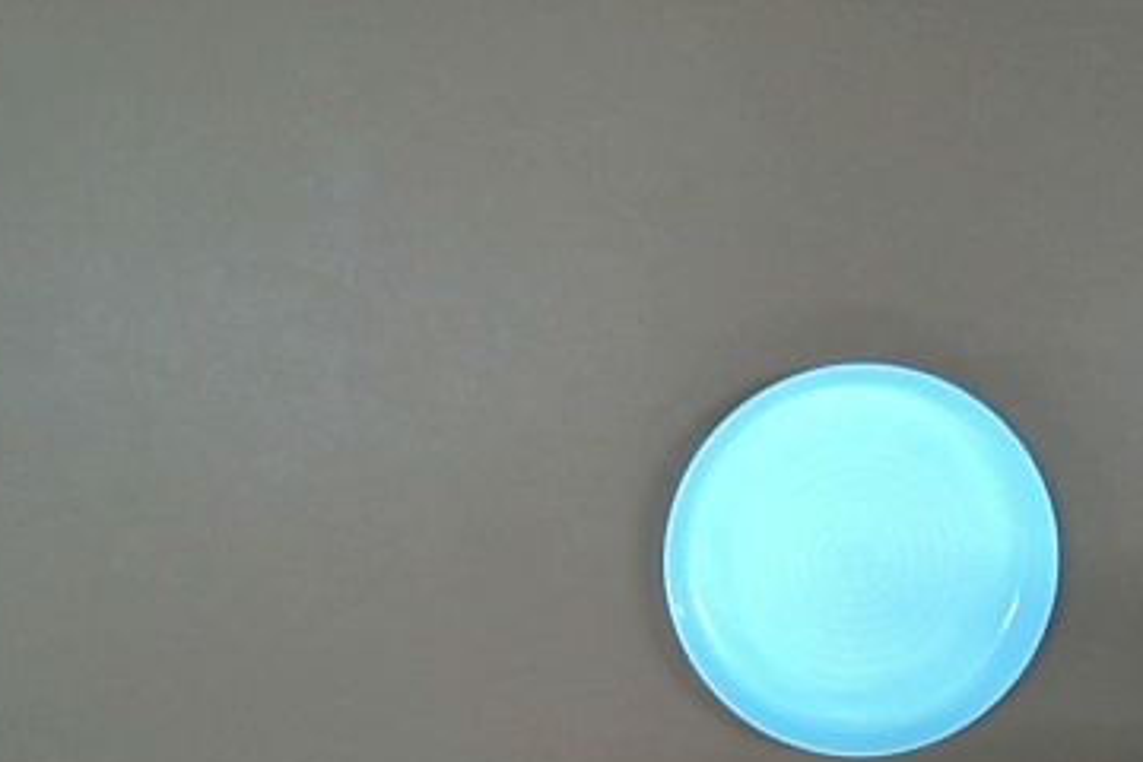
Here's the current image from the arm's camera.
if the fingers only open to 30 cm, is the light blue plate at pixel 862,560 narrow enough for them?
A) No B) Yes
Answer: B) Yes
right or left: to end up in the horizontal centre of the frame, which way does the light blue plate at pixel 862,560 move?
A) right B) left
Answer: B) left
